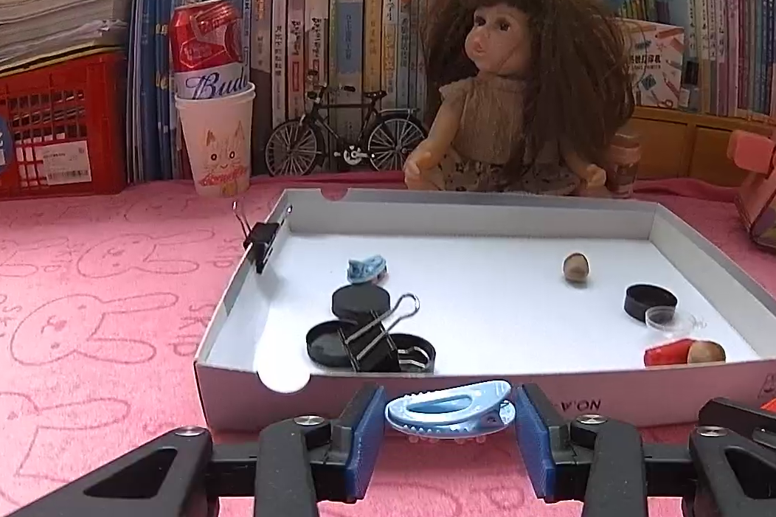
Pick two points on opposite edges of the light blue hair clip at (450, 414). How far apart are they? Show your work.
True size ≈ 1.3 cm
Edges: (446, 389), (454, 438)
Size in the image = √((454 - 446)² + (438 - 389)²) = 50 px
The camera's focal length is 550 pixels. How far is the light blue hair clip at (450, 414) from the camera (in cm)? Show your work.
Distance from the camera = focal length × true size / size in the image = 550 × 1.3 / 50 = 14.3 cm
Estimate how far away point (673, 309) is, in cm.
31.7
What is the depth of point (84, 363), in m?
0.24
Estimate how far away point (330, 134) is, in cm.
54.5
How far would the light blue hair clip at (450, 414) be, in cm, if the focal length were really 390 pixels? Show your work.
Distance from the camera = focal length × true size / size in the image = 390 × 1.3 / 50 = 10.1 cm
